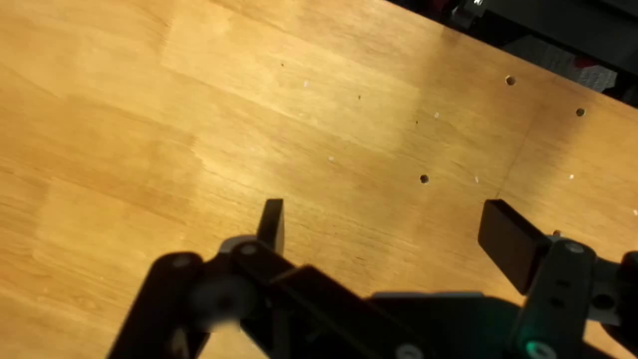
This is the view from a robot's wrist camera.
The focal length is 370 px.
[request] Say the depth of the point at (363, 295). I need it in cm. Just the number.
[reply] 40.8
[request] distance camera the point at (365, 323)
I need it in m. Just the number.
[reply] 0.075
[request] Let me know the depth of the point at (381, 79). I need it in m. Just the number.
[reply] 0.379
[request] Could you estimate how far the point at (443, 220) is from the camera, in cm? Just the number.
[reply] 39.5
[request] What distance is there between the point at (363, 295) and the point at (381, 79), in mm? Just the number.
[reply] 235
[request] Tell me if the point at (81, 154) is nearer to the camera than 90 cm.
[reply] Yes.
